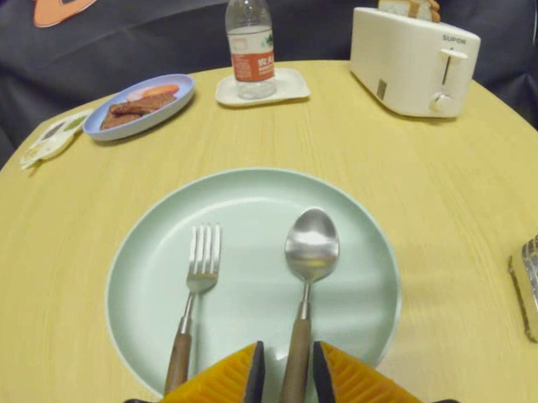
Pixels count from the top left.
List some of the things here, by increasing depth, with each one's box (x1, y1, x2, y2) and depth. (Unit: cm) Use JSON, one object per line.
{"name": "fork with wooden handle", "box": [164, 224, 221, 395], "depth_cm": 20.9}
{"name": "white toaster", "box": [349, 8, 480, 118], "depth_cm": 24.6}
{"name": "brown meat steak", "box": [110, 94, 175, 115], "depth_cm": 33.6}
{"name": "white square plate", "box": [215, 66, 310, 107], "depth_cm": 38.0}
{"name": "blue oval plate", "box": [83, 74, 194, 142], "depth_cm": 38.6}

